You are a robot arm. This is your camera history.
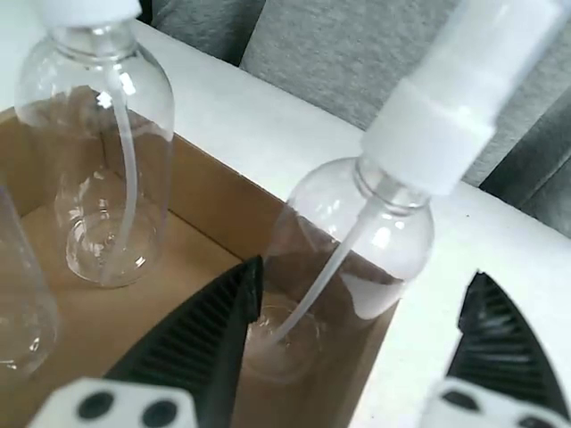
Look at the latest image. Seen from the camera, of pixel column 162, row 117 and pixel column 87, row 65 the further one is pixel column 162, row 117.
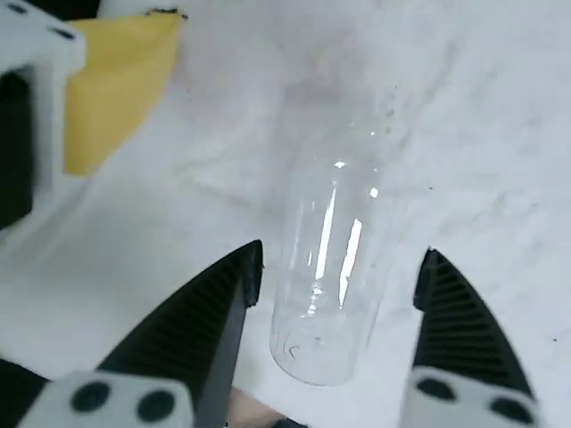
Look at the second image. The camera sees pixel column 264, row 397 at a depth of 22.6 cm.
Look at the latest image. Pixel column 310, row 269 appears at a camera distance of 19.4 cm.
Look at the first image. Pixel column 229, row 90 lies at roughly 28.3 cm from the camera.
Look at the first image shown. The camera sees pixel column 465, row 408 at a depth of 6.8 cm.
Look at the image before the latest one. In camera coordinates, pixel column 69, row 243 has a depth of 15.1 cm.
